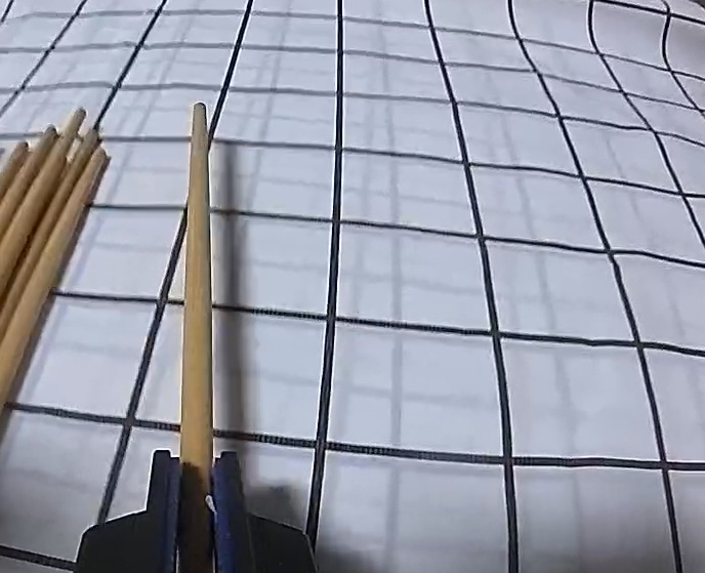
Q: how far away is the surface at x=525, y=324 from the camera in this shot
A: 0.179 m from the camera.
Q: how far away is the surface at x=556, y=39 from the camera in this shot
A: 0.314 m from the camera.
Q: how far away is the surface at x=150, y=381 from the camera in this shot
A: 0.153 m from the camera.
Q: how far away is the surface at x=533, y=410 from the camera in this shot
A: 0.160 m from the camera.
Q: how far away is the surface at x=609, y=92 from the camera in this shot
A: 0.281 m from the camera.
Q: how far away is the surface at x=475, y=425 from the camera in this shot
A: 0.155 m from the camera.
